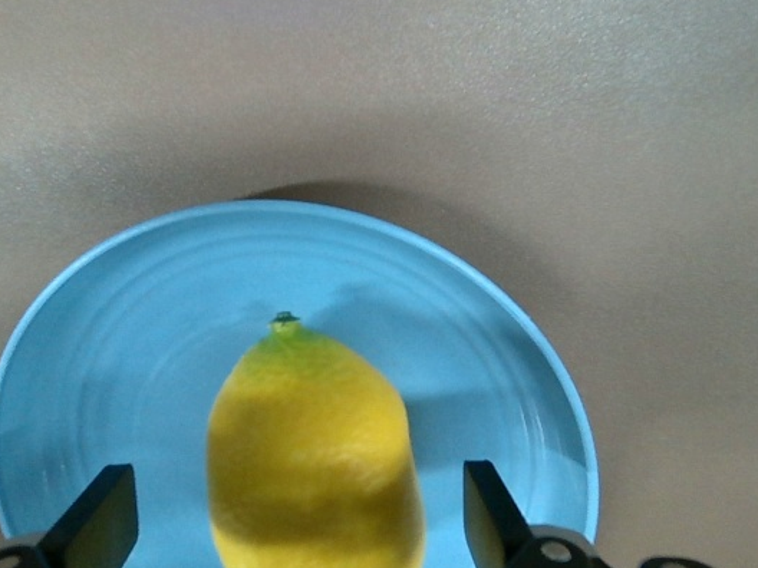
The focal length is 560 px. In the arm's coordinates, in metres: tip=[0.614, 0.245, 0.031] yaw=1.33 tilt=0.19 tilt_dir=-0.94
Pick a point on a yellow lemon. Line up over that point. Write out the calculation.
Yellow lemon: at (313, 474)
Going straight down, the gripper lands at: (301, 469)
Error right in the image ≈ 0.008 m
Error up in the image ≈ 0.017 m
Image right, in the arm's axes = (cos(yaw), sin(yaw)) = (cos(1.33), sin(1.33)) = (0.238, 0.971)
Image up, in the arm's axes = (-sin(yaw), cos(yaw)) = (-0.971, 0.238)
Move = error right × image right + error up × image up = 0.008 × (0.238, 0.971) + 0.017 × (-0.971, 0.238) = (-0.015, 0.012) m
New position = tip + move = (0.614, 0.245) + (-0.015, 0.012) = (0.599, 0.257) m
Length of the move = √((-0.015)² + 0.012²) = 0.019 m
Already lined up (within 0.02 m)? 0.019 < 0.02, so yes
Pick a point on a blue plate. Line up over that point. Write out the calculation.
Blue plate: at (105, 350)
Going straight down, the gripper lands at: (301, 469)
Error right in the image ≈ -0.070 m
Error up in the image ≈ 0.026 m
Image right, in the arm's axes = (cos(yaw), sin(yaw)) = (cos(1.33), sin(1.33)) = (0.238, 0.971)
Image up, in the arm's axes = (-sin(yaw), cos(yaw)) = (-0.971, 0.238)
Move = error right × image right + error up × image up = -0.070 × (0.238, 0.971) + 0.026 × (-0.971, 0.238) = (-0.042, -0.062) m
New position = tip + move = (0.614, 0.245) + (-0.042, -0.062) = (0.572, 0.183) m
Length of the move = √((-0.042)² + (-0.062)²) = 0.075 m
Already lined up (within 0.02 m)? 0.075 ≥ 0.02, so no
